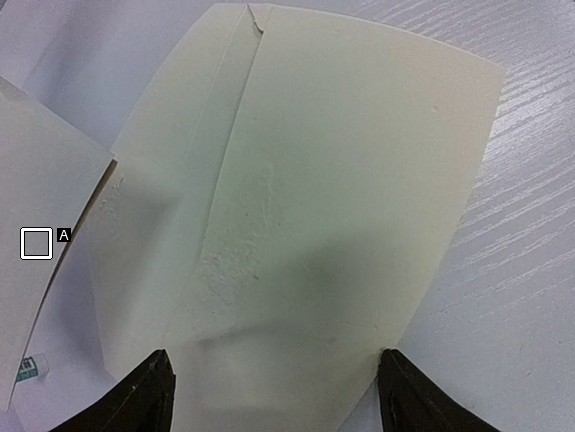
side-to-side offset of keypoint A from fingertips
Left by 8.0 cm.
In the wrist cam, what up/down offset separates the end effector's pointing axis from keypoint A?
Up by 4.4 cm.
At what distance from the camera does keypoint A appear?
About 7.9 cm.
